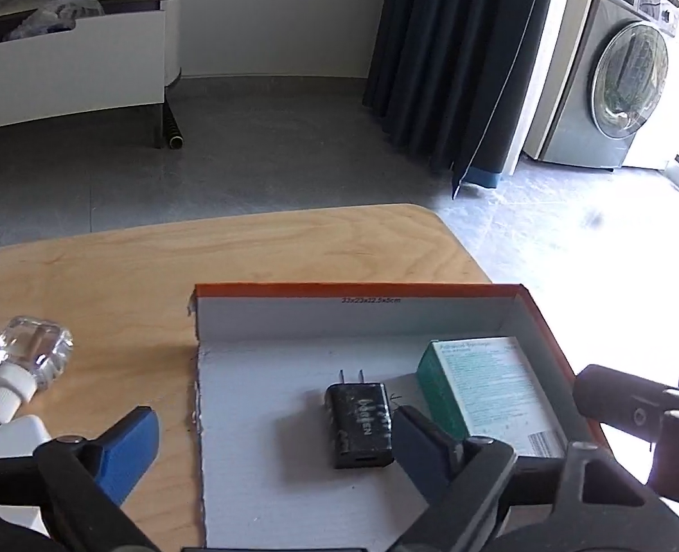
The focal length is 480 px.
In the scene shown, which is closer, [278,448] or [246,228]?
[278,448]

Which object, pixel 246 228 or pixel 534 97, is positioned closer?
pixel 246 228

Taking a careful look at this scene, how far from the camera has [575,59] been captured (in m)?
1.417

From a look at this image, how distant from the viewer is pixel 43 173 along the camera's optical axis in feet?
3.479

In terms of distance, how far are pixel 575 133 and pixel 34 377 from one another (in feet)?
6.149

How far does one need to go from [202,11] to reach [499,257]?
1137 mm

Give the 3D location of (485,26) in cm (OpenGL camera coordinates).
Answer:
(40.7, 67.2, -114.4)

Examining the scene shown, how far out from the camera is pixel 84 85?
3.006 feet

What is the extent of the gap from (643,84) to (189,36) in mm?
1744

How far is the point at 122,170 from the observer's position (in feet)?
3.692

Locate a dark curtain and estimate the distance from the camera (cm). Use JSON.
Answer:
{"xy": [472, 15], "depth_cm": 113.8}

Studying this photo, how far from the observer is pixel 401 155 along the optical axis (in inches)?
57.51

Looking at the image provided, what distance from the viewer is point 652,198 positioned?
1.841m

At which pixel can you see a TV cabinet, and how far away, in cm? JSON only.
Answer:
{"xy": [42, 66], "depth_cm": 83.5}

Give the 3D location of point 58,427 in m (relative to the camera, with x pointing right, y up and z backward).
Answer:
(-0.156, -0.083, -0.229)

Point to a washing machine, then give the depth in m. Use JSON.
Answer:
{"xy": [626, 79], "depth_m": 1.545}

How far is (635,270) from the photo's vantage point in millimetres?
1333

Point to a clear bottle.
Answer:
(32,349)

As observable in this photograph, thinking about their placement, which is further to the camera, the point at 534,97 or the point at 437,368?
the point at 534,97

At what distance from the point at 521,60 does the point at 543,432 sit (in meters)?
1.153

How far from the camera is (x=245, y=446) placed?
24.6cm

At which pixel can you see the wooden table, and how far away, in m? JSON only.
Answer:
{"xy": [125, 278], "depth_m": 0.324}

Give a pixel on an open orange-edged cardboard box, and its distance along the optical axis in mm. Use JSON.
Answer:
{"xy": [343, 310], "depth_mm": 300}
